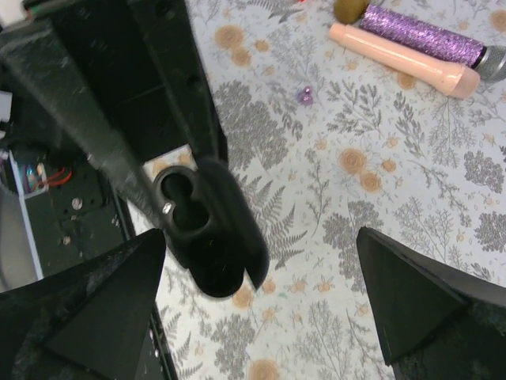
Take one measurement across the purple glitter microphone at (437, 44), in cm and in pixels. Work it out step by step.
Physical size ≈ 4.3 cm
Opposite edges: (434, 57), (443, 28)
Size in pixels = √((443 - 434)² + (57 - 28)²) = 30 px
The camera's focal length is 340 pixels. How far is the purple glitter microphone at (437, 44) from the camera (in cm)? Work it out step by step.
Depth = focal length × physical size / size in pixels = 340 × 4.3 / 30 = 48.7 cm
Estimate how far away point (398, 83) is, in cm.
53.7
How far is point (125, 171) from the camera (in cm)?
15.8
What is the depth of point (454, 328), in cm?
7.5
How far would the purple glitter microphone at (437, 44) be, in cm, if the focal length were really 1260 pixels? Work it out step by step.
Depth = focal length × physical size / size in pixels = 1260 × 4.3 / 30 = 180.6 cm
